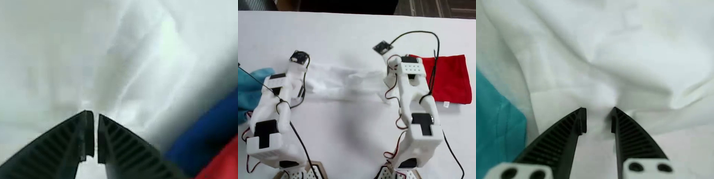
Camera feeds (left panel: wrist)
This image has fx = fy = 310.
Now find how far the spot at <236, 59> is from the blue shirt at <215, 127>. Measure in centimetres. Roughly is fine. 3 cm.
Now find how far the spot at <143, 51> is from the spot at <82, 115>. Measure in centimetres. Roughly is fine. 4 cm.
Now find how far the spot at <191, 68> is from the spot at <5, 63>. Measure in centimetres. Roughly is fine. 9 cm.
